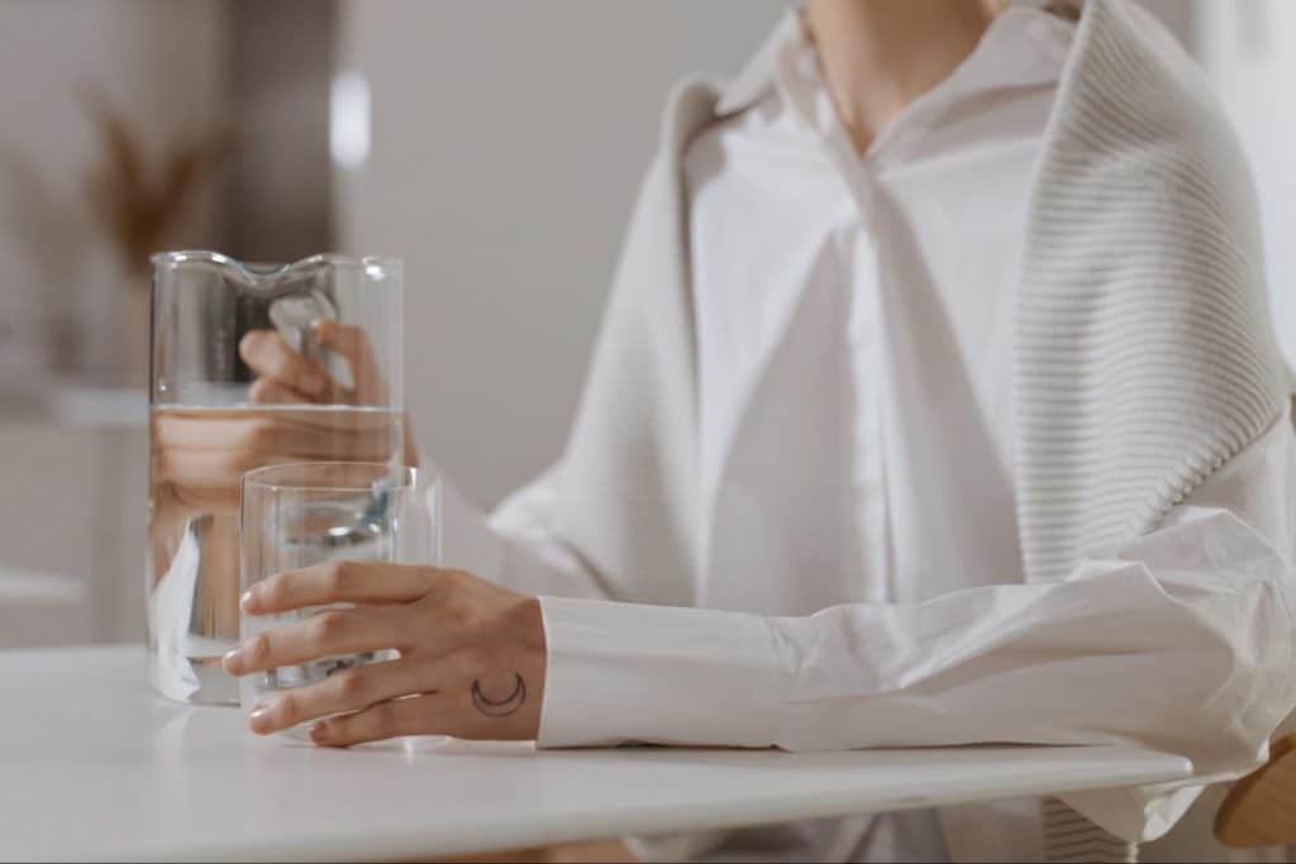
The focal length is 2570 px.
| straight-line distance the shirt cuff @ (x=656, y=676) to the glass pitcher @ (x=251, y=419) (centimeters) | 31.4 |
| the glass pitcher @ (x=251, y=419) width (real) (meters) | 0.137 |
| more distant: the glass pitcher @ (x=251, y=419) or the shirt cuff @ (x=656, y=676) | glass pitcher |
